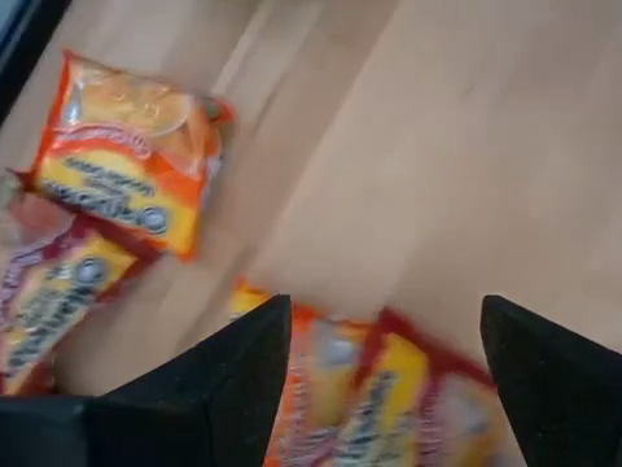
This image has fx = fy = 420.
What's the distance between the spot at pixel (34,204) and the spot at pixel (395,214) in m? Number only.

0.249

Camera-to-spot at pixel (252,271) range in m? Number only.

0.308

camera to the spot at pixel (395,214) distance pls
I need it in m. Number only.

0.294

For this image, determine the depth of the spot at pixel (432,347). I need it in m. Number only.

0.267

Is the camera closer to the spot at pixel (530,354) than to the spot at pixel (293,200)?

yes

